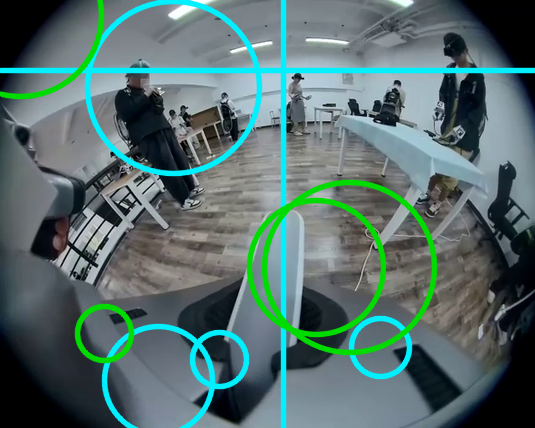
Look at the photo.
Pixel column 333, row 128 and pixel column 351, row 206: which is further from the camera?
pixel column 333, row 128

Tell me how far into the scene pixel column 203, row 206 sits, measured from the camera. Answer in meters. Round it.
approximately 1.5 meters

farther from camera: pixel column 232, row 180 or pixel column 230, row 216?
pixel column 232, row 180

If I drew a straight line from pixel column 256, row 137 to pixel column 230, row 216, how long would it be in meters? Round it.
approximately 3.4 meters

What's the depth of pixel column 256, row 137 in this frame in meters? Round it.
approximately 3.7 meters

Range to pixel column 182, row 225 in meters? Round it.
approximately 1.3 meters

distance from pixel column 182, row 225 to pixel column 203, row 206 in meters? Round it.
approximately 0.3 meters

